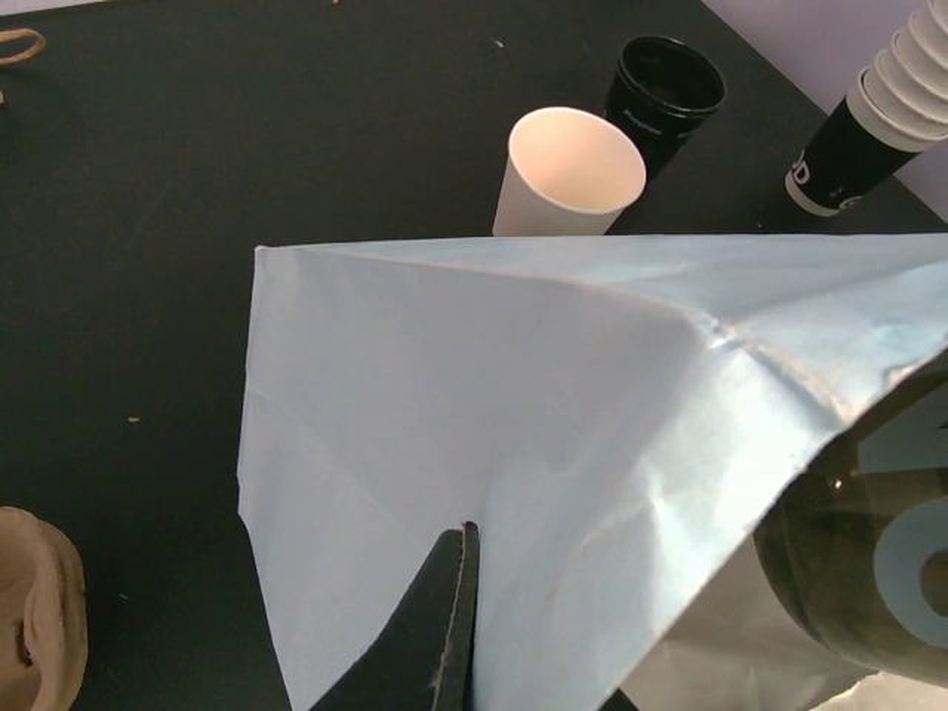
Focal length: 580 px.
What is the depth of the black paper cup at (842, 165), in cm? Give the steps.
True size ~ 10.5 cm
Edge pixels: (802, 208), (889, 117)
Apparent size = sqrt((889 - 802)**2 + (208 - 117)**2) = 126 px
Distance = focal length * true size / apparent size = 580 * 10.5 / 126 = 48.3 cm
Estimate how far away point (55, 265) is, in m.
0.367
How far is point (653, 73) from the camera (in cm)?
47.9
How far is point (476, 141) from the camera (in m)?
0.501
